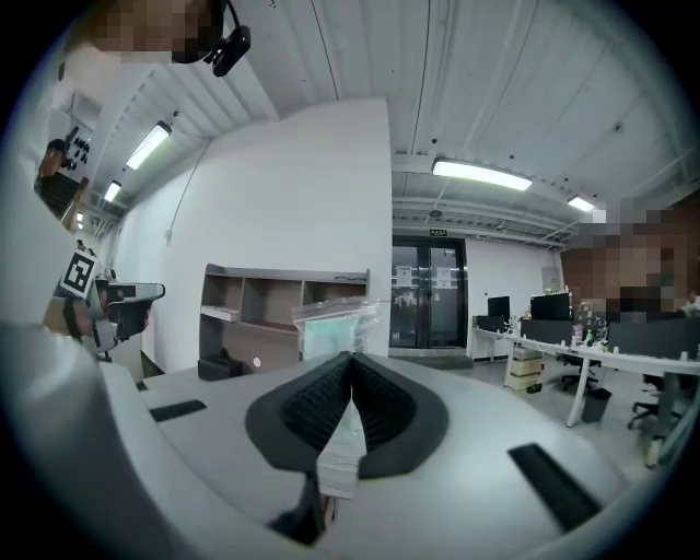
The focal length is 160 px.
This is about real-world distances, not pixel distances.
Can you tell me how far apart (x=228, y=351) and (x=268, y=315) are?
1.205ft

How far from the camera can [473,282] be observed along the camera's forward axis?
3245mm

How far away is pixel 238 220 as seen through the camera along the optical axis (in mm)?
903

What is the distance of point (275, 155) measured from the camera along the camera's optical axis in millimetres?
981

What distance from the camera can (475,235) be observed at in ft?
10.823

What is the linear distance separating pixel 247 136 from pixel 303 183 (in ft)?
3.544

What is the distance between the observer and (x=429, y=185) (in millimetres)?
2174

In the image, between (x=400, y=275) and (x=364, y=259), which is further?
(x=400, y=275)

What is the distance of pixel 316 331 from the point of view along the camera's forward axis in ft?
0.389

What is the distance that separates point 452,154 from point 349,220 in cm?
184.2

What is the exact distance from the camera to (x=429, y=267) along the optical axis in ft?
11.352

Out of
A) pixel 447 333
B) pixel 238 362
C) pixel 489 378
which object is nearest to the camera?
pixel 238 362

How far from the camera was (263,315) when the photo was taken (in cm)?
77.7

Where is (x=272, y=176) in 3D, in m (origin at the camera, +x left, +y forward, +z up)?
(0.539, 0.936, 0.652)

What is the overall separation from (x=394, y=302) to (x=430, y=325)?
93.4 cm

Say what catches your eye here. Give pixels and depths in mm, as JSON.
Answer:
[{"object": "bag", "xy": [330, 326], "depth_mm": 118}]

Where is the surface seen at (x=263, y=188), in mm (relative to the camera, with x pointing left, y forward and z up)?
(594, 925, 562)

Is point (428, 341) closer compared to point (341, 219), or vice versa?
point (341, 219)
